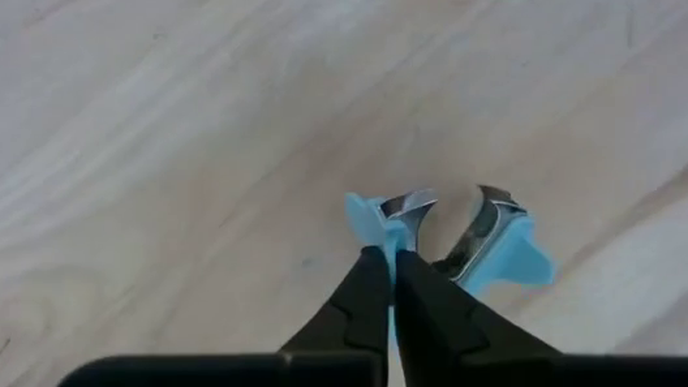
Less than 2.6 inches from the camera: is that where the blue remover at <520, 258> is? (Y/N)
N
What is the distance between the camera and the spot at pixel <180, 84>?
~4.7 inches
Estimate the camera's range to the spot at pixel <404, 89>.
~5.0 inches
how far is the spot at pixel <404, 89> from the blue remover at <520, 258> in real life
~2.5 inches
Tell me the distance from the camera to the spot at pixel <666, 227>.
~6.0 inches
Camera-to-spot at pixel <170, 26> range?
~4.5 inches
